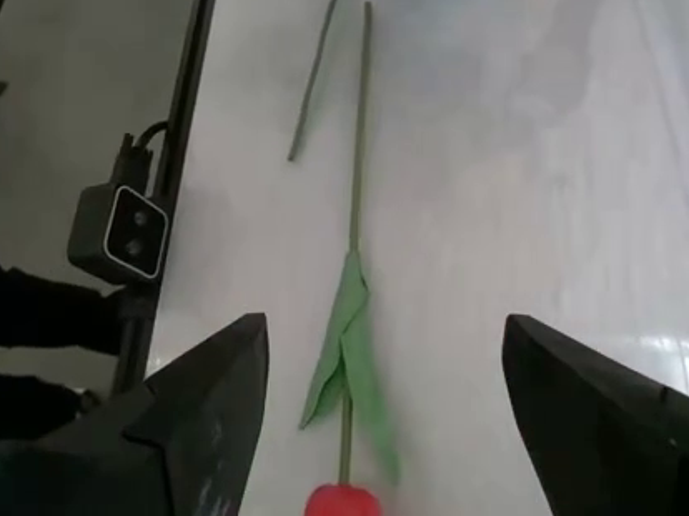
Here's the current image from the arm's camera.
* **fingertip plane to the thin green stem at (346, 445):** 4 inches.
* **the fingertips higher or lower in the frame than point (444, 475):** Higher.
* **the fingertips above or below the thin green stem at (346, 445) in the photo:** Above.
